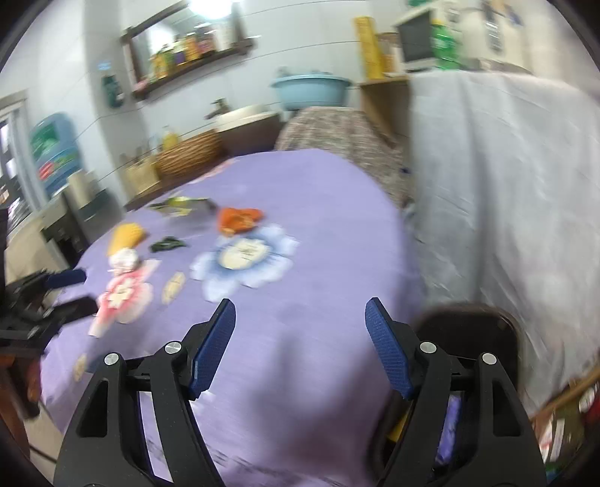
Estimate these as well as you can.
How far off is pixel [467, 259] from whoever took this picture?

485 mm.

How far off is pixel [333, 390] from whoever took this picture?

129 mm.

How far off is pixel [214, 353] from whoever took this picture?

84 mm.

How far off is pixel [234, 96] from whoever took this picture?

1037 mm.

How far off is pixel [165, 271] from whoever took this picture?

288 mm.

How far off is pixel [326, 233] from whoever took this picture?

274 mm.

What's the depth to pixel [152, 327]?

203 mm.

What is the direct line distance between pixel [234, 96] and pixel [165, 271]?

1130 mm.

